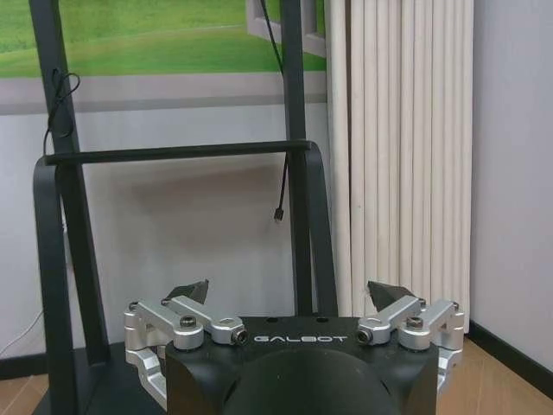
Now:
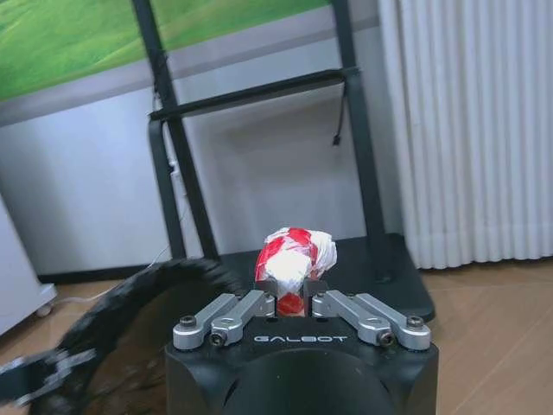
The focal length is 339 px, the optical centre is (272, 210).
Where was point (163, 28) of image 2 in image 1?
[68, 47]
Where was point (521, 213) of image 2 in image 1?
[439, 296]
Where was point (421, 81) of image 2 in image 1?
[366, 165]
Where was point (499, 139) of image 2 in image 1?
[426, 227]
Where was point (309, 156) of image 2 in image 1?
[236, 224]
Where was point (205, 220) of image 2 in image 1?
[96, 300]
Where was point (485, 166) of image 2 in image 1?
[413, 251]
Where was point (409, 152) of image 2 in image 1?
[349, 233]
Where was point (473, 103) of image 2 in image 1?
[407, 192]
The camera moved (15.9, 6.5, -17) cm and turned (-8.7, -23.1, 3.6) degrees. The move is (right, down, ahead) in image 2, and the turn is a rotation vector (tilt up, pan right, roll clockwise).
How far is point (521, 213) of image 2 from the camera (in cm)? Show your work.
Match in image 1: (439, 296)
Lens distortion: small
Without the rotation = (439, 296) rotated by (8.7, 23.1, -3.6) degrees = (662, 244)
Disparity in x = 662 - 521 = 141 px
Pixels from centre = 662 - 272 = 390 px
Depth = (focal length · move right - pixels from centre · move ahead) / disparity = (339 · 15.9 - 390 · (-17)) / 141 = (5390.1 - (-6630)) / 141 = 12020.1 / 141 = 85.2 cm
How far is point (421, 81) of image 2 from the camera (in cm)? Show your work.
Match in image 1: (366, 165)
Lens distortion: small
Without the rotation = (366, 165) rotated by (8.7, 23.1, -3.6) degrees = (545, 80)
Disparity in x = 545 - 421 = 124 px
Pixels from centre = 545 - 272 = 273 px
Depth = (focal length · move right - pixels from centre · move ahead) / disparity = (339 · 15.9 - 273 · (-17)) / 124 = (5390.1 - (-4641)) / 124 = 10031.1 / 124 = 80.9 cm
